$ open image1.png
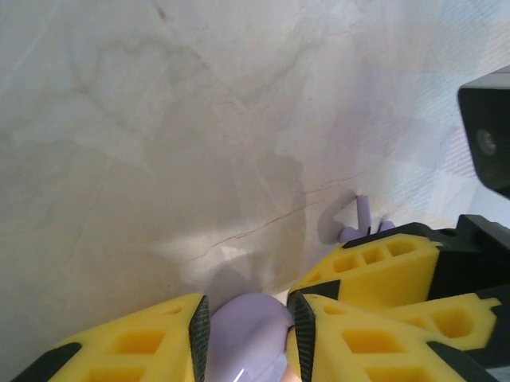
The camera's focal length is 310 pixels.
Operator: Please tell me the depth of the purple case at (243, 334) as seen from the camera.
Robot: Its depth is about 10.0 cm.
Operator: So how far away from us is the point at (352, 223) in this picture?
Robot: The point at (352, 223) sits about 17.5 cm away.
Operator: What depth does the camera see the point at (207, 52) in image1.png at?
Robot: Maybe 7.5 cm.
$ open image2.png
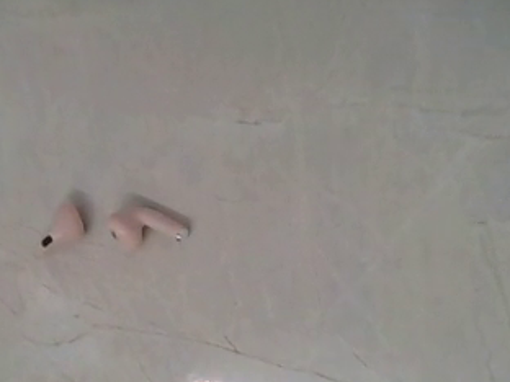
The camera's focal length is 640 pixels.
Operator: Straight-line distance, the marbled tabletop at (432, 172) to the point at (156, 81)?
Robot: About 10.3 cm, straight-line.
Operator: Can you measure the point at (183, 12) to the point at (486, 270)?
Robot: I get 13.1 cm.
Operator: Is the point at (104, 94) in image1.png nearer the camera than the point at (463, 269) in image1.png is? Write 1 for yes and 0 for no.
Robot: 1
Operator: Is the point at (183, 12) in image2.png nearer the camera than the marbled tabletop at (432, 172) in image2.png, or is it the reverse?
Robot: Looks like the marbled tabletop at (432, 172) in image2.png.
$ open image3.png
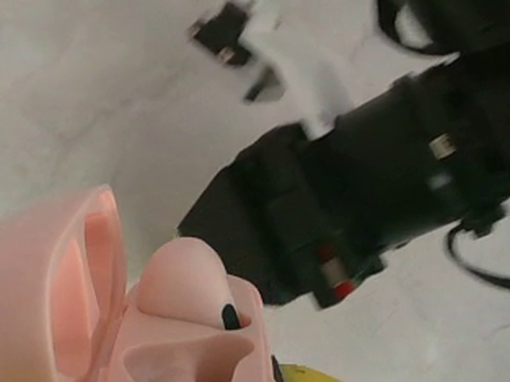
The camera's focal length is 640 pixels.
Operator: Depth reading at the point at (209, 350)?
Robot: 8.0 cm.
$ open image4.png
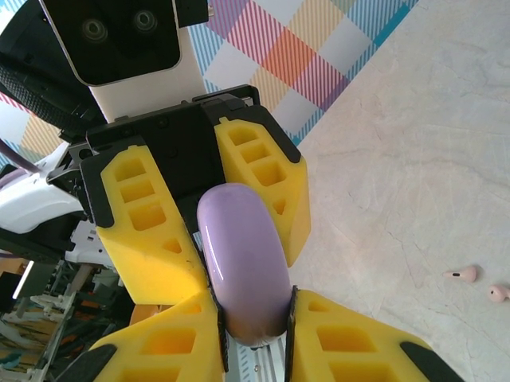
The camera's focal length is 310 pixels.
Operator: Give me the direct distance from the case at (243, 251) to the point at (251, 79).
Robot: 64.8 cm
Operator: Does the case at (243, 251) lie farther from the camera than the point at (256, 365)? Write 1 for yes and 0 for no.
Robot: 0
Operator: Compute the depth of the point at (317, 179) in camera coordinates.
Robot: It's about 59.9 cm away.
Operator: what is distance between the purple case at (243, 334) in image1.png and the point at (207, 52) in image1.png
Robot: approx 8.4 cm
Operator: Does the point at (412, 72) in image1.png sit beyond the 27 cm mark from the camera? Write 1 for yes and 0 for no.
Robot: 0
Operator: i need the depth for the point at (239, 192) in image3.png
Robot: Maybe 25.7 cm.
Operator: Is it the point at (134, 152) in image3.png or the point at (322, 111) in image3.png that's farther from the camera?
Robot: It would be the point at (134, 152) in image3.png.
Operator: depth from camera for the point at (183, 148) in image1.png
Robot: About 7.9 cm from the camera.
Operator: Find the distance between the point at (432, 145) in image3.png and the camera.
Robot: Roughly 22.9 cm.
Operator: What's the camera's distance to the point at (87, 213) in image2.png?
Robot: 25.7 cm, roughly.
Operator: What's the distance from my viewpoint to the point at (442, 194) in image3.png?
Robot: 23.4 cm or so.
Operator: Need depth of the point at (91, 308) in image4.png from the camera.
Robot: About 349.7 cm from the camera.
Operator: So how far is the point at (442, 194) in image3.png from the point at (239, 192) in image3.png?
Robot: The distance is about 7.6 cm.
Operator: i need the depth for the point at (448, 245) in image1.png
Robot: Approximately 12.2 cm.
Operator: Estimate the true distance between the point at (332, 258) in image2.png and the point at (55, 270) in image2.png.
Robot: Somewhere around 12.4 cm.
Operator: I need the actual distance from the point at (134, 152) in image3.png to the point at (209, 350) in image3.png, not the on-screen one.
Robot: It comes to 27.6 cm.
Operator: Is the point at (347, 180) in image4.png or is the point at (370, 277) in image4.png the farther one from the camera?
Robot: That would be the point at (347, 180) in image4.png.
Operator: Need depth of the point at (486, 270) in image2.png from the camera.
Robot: Depth: 19.1 cm.
